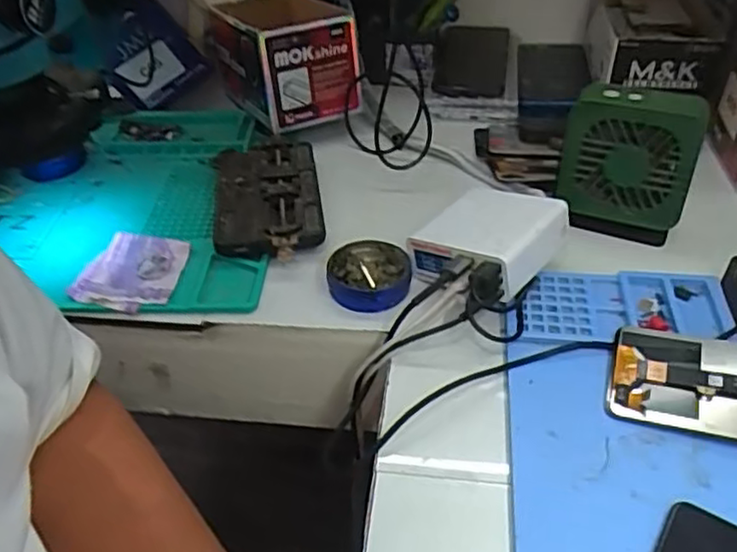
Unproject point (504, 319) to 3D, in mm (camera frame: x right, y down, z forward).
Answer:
(93, 30, 466)

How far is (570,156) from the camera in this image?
52.5 centimetres

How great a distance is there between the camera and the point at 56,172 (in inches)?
25.29

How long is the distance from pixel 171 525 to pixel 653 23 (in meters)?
0.630

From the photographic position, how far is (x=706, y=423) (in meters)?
0.389

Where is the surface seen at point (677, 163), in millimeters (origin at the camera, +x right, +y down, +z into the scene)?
(223, -81, 489)

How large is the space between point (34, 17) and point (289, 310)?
243 mm

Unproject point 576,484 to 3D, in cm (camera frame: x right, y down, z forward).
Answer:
(11.4, 11.4, 37.2)

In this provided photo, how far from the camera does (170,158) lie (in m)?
0.653

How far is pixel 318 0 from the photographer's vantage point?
706 mm

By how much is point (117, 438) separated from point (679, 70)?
1.834 ft

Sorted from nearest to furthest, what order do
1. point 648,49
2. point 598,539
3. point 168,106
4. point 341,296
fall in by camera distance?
point 598,539 → point 341,296 → point 648,49 → point 168,106

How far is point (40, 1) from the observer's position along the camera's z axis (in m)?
0.397

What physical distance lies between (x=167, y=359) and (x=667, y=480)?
35.2 cm

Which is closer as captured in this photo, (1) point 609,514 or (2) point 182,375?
(1) point 609,514

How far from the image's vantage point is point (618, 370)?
41.6cm

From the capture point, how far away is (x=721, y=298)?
0.472m

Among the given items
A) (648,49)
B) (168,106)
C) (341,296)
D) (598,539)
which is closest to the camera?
(598,539)

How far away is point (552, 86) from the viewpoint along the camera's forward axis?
0.687 meters

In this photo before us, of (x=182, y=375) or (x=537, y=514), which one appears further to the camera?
(x=182, y=375)

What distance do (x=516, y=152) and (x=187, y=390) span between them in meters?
0.356

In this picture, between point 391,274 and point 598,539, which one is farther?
point 391,274

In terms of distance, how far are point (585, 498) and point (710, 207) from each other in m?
0.319
